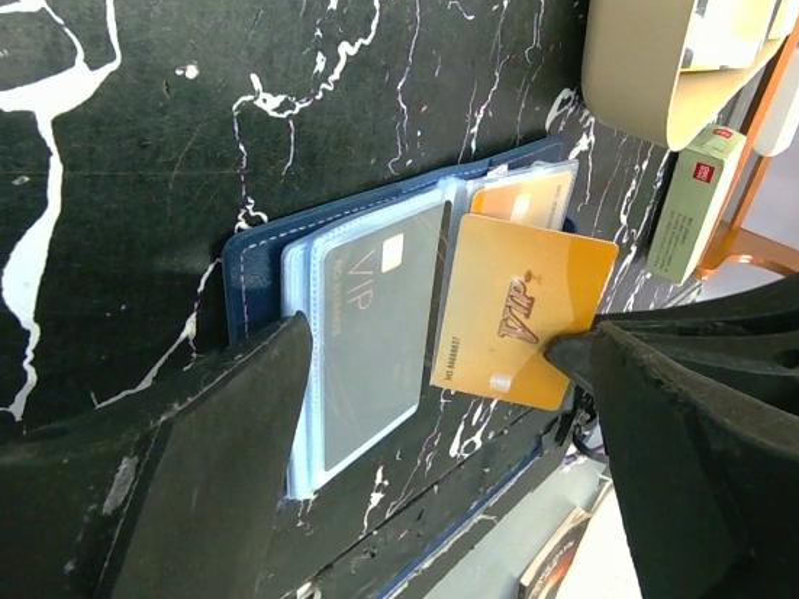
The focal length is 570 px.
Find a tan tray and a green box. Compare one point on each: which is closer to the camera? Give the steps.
Tan tray: pixel (653, 32), depth ≈ 19.7 cm
Green box: pixel (696, 200), depth ≈ 41.2 cm
Depths: 19.7 < 41.2
Closer: tan tray
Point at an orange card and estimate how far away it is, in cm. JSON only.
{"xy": [522, 293], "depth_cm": 20.5}
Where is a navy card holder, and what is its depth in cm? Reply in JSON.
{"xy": [261, 266], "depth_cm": 13.8}
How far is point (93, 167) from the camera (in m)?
0.103
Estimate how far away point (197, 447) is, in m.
0.086
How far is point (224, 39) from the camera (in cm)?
11.2
